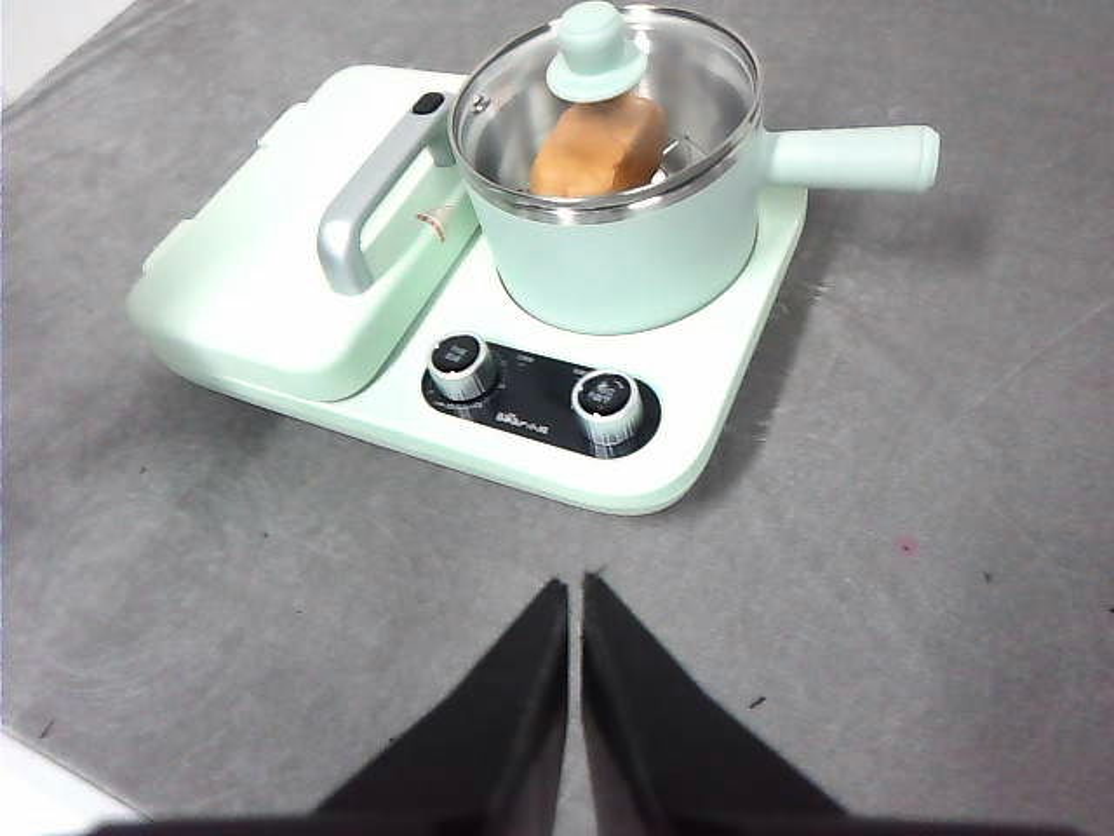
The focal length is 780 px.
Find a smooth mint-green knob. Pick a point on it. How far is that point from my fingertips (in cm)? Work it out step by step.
Where the fingertips would meet: at (577, 604), depth ~ 12.3 cm
Smooth mint-green knob: at (597, 65), depth ~ 37.5 cm
Forward = object depth - fingertip depth = 37.5 - 12.3 = 25.2 cm
Right of the fingertips ~ 1.2 cm
Down from the fingertips ~ -19.6 cm
Straight-line distance = sqrt(forward**2 + right**2 + down**2) = sqrt(25.2**2 + 1.2**2 + (-19.6)**2) = 31.9 cm
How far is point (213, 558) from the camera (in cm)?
45.4
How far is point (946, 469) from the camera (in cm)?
40.9
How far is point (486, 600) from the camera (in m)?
0.410
